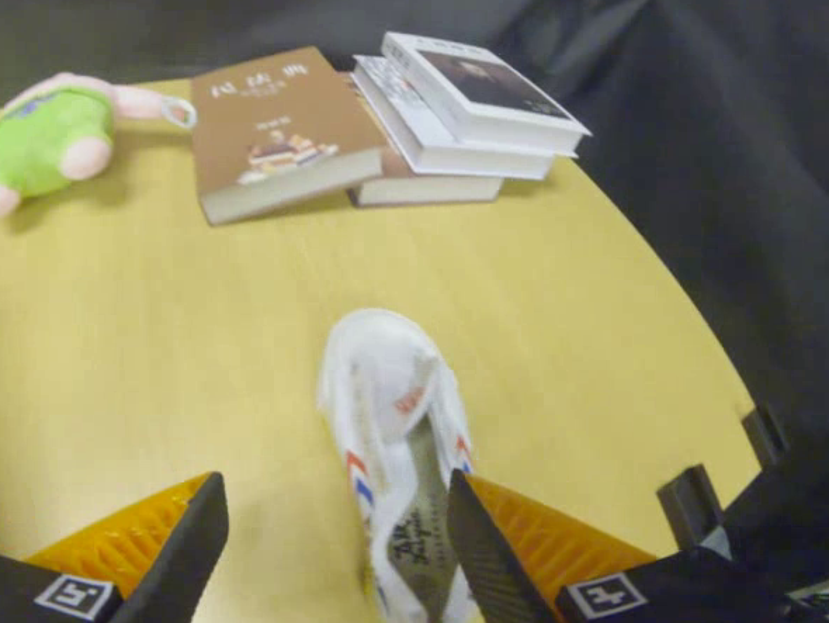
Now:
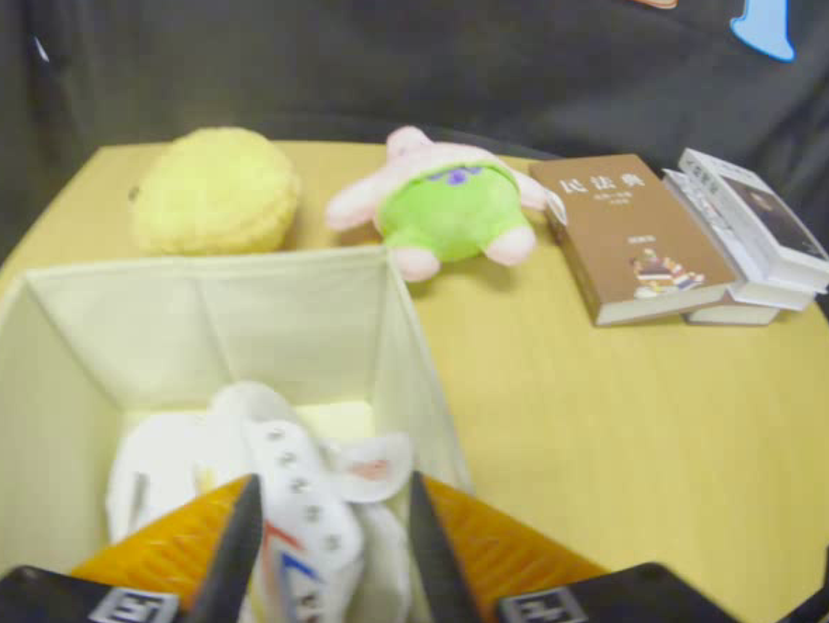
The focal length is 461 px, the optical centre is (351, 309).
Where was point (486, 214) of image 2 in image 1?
[52, 135]
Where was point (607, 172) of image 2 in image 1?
[269, 68]
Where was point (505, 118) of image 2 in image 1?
[207, 45]
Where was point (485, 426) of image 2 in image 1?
[53, 345]
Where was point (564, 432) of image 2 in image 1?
[139, 342]
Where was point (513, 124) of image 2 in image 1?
[217, 49]
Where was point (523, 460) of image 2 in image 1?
[88, 376]
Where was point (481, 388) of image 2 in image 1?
[57, 308]
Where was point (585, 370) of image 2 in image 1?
[180, 273]
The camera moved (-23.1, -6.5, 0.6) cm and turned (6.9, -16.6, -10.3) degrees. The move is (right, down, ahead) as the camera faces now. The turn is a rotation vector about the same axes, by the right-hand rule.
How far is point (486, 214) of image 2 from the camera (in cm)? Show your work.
Match in image 1: (52, 135)
Lens distortion: too large to triangulate
Depth ≈ 37.1 cm
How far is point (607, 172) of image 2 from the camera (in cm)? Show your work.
Match in image 1: (269, 68)
Lens distortion: too large to triangulate
Depth ≈ 52.5 cm
